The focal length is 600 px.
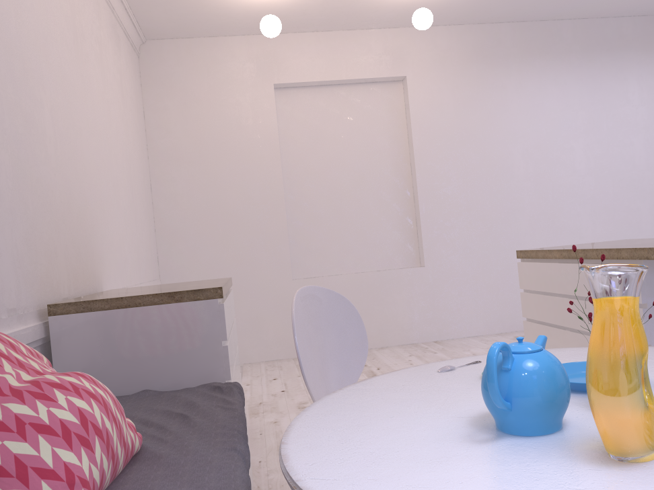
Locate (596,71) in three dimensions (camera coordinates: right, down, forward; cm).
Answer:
(261, -168, 577)

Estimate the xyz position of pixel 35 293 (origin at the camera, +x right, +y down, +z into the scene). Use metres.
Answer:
(-1.10, 0.18, 2.27)

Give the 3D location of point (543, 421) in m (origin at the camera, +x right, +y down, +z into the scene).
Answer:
(0.33, 0.27, 0.92)

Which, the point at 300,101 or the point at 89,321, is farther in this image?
the point at 300,101

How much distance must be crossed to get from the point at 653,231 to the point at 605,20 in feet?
6.92

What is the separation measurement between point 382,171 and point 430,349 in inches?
67.4

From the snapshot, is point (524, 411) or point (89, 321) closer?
point (524, 411)

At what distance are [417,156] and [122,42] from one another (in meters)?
2.69

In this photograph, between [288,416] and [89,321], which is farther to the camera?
[288,416]

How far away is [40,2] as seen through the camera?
8.73ft

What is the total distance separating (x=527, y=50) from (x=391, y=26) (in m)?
1.35

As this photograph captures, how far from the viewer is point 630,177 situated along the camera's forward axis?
19.0ft

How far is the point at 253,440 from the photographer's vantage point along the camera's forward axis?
3.08m

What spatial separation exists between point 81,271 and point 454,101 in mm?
3889

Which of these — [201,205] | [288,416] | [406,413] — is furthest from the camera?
[201,205]

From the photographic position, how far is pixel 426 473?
82cm

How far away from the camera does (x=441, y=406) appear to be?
1140mm

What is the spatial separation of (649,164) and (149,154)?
4.74 m

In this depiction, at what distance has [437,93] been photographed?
5.57 m

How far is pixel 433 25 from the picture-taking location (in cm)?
556

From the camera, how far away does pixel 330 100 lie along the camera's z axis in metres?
5.58

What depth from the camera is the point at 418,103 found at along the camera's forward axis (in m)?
5.54

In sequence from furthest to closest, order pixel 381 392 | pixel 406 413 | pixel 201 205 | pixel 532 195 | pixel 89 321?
1. pixel 532 195
2. pixel 201 205
3. pixel 89 321
4. pixel 381 392
5. pixel 406 413
